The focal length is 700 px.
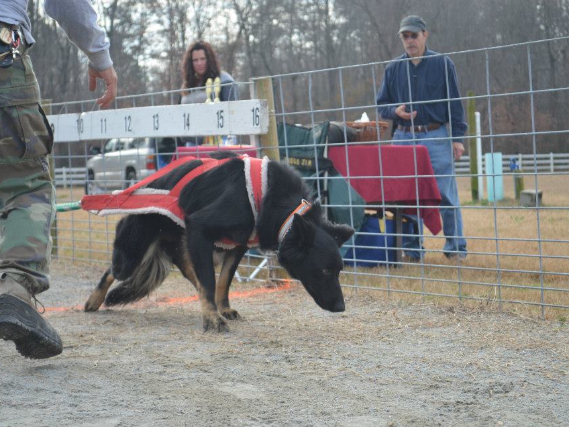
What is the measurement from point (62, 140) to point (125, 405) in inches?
190

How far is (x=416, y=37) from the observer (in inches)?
237

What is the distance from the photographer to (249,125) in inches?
206

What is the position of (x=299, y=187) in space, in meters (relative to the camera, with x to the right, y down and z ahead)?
(0.08, -0.14, 3.88)

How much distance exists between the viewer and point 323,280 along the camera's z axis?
364 centimetres

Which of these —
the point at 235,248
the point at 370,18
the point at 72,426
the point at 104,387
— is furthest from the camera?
the point at 370,18

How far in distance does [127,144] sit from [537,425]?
901cm

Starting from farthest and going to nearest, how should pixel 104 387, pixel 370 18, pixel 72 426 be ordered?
pixel 370 18 > pixel 104 387 > pixel 72 426

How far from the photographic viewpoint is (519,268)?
18.0 feet

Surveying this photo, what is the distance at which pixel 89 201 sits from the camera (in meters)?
4.34

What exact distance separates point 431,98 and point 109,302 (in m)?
3.15

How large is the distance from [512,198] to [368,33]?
5.35 meters

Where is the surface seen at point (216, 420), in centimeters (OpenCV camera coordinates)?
(-22, 66, 223)

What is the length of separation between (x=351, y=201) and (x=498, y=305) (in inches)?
66.7

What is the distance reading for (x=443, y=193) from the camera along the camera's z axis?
5.93 m

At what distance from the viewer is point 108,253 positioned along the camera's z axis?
22.5 ft

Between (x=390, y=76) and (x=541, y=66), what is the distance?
65.6 inches

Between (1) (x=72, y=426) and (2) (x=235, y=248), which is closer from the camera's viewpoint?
(1) (x=72, y=426)

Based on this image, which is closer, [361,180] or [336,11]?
[361,180]

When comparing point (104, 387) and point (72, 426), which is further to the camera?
point (104, 387)

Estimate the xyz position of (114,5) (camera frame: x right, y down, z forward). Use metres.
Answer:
(-4.90, -6.00, 20.14)

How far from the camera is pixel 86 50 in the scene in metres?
2.77

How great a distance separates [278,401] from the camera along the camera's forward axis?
245 centimetres
